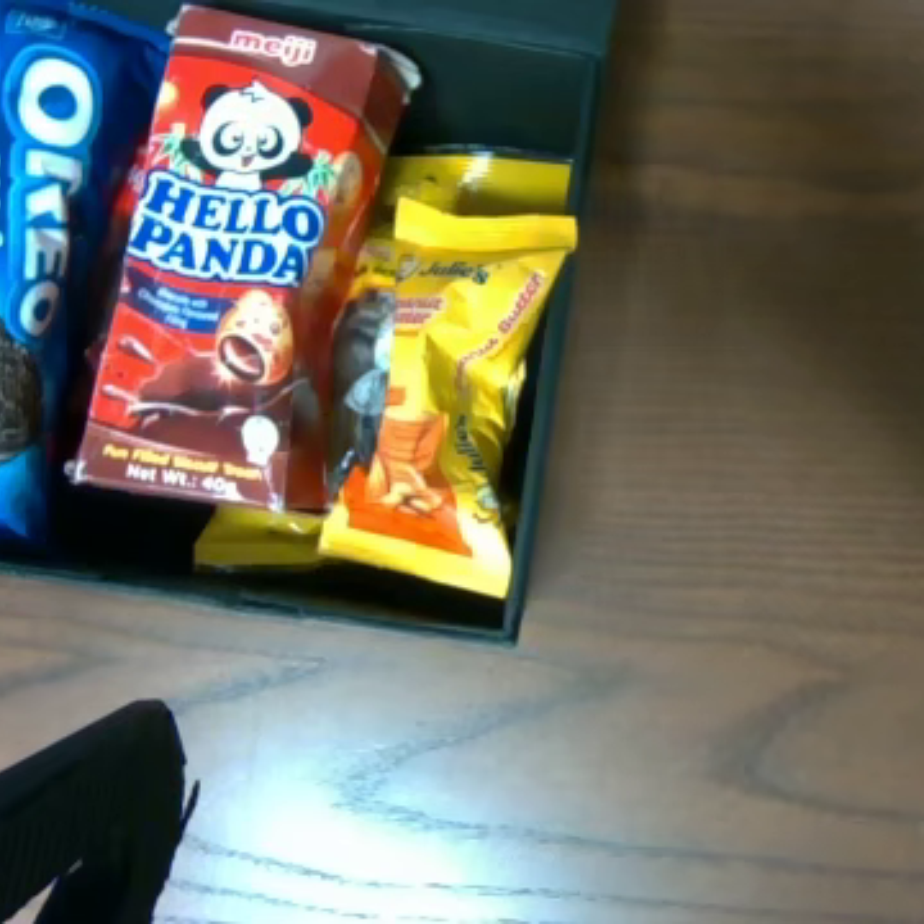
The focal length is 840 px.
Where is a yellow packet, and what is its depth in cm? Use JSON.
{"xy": [411, 524], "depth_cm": 24.1}
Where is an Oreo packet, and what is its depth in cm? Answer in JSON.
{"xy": [75, 62], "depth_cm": 25.2}
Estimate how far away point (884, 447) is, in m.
0.328
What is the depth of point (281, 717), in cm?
31.0
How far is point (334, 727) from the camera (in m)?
0.310
